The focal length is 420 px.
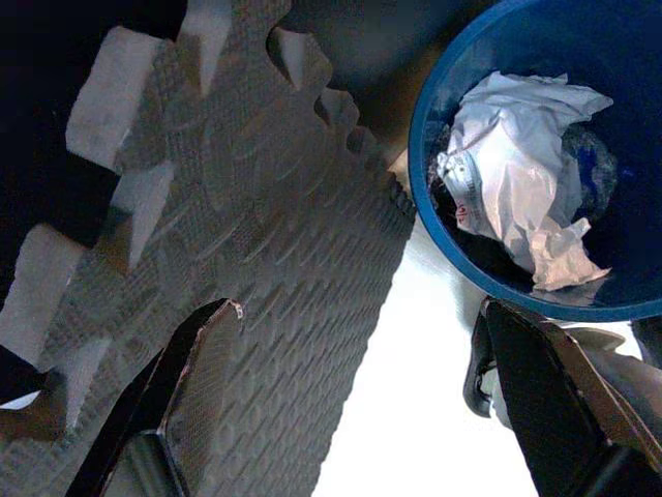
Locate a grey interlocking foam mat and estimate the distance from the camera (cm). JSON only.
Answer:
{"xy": [239, 269], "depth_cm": 17.1}

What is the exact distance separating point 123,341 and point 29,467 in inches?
1.69

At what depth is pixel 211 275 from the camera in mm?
154

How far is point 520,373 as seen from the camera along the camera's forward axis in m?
0.09

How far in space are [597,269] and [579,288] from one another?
0.05 m

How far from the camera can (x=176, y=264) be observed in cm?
13.4

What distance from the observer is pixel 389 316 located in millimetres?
603

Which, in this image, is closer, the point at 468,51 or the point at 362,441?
the point at 468,51

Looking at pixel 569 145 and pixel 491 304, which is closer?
pixel 491 304

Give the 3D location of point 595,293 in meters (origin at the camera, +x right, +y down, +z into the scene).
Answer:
(0.242, 0.043, 0.390)

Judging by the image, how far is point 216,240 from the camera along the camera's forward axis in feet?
0.49

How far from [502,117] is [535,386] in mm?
412

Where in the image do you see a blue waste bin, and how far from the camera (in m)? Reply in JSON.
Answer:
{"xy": [538, 155], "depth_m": 0.444}

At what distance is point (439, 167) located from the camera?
46.1 centimetres

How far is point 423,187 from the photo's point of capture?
359 millimetres

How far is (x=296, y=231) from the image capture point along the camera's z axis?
0.680ft

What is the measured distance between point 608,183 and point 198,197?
0.53 meters

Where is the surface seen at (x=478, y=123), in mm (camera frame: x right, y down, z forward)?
(154, -132, 450)

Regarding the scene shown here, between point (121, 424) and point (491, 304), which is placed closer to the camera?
point (121, 424)
